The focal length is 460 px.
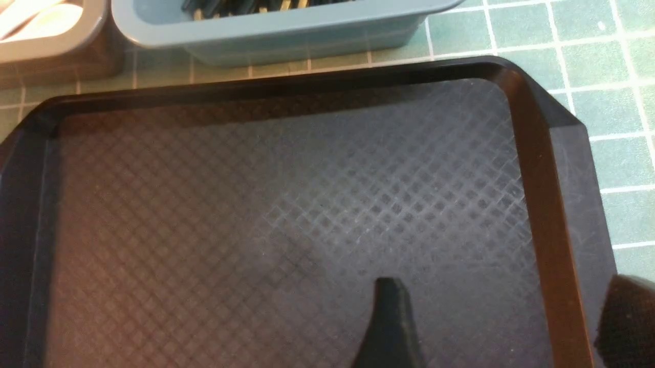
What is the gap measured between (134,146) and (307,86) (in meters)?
0.14

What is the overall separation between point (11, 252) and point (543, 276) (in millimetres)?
365

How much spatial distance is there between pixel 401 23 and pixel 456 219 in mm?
140

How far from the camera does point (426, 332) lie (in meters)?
0.31

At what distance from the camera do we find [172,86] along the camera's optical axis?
35.9 cm

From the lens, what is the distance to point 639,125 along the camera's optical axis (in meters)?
0.34

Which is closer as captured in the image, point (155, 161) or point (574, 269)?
point (574, 269)

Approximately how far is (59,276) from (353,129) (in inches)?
9.38

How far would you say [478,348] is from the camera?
0.990ft

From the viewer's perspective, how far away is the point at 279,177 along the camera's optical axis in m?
0.34

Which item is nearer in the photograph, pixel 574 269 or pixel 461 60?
pixel 574 269

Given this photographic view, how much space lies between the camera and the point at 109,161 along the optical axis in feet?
1.17

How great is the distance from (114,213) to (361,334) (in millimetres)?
200

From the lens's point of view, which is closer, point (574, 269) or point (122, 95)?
point (574, 269)

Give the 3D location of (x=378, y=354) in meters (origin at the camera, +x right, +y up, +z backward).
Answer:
(0.007, -0.030, -0.085)

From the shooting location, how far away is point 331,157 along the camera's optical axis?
34.5 centimetres

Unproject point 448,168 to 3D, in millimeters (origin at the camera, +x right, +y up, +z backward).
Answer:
(81, 17, -337)

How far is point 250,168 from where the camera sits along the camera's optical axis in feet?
1.14

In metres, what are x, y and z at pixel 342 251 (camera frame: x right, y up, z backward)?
(0.004, -0.042, -0.325)

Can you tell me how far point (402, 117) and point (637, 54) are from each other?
0.18 metres

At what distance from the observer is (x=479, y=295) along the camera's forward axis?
0.31m
